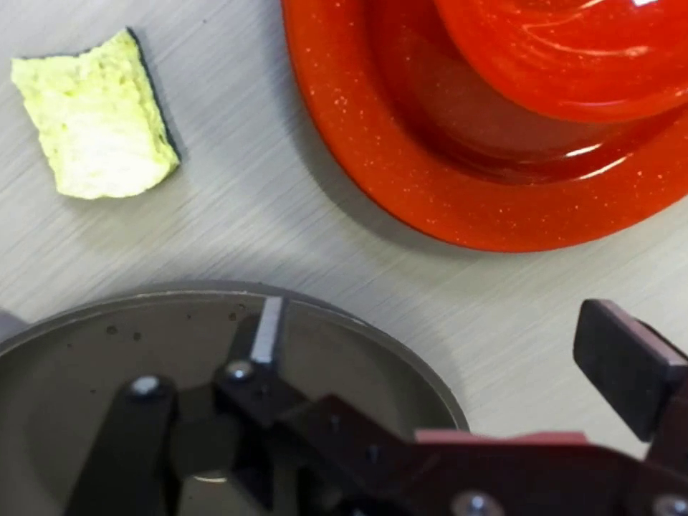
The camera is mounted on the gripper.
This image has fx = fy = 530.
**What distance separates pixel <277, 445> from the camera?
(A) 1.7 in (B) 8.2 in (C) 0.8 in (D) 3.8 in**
D

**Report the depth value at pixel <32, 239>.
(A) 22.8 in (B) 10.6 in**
B

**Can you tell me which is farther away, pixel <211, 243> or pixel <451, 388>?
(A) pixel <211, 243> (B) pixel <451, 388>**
B

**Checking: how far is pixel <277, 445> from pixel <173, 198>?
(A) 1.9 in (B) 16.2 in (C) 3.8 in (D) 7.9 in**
D

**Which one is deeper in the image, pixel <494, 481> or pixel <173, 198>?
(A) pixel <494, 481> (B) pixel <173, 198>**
B

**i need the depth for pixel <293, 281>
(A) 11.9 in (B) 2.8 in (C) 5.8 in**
A

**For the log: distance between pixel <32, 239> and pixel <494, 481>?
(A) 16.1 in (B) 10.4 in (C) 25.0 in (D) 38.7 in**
B

